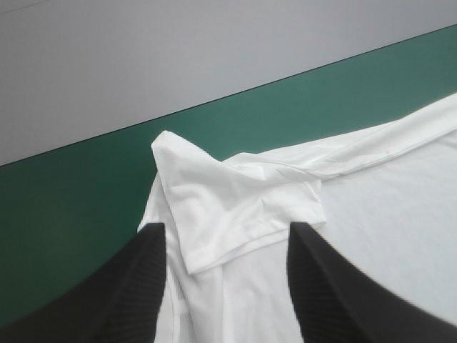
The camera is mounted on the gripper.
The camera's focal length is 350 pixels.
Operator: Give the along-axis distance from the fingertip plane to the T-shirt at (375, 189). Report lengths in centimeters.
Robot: About 31.1 centimeters, forward only.
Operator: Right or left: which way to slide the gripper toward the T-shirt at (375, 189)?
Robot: Pretty sure it's right.
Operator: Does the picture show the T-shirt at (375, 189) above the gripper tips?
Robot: Yes.
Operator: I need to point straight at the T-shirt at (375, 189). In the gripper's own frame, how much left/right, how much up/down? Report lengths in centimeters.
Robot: Shift 19.5 centimeters right and 13.4 centimeters down.
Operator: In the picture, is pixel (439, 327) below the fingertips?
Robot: Yes.
